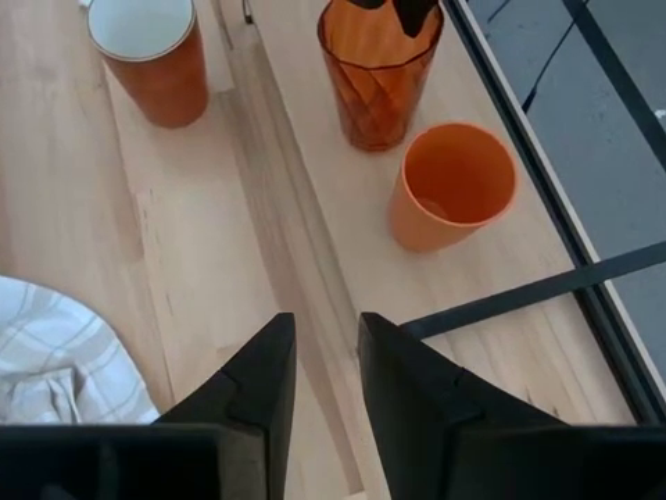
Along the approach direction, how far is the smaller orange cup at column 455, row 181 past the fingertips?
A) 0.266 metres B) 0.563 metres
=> A
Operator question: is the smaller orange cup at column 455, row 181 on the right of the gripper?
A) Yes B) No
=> A
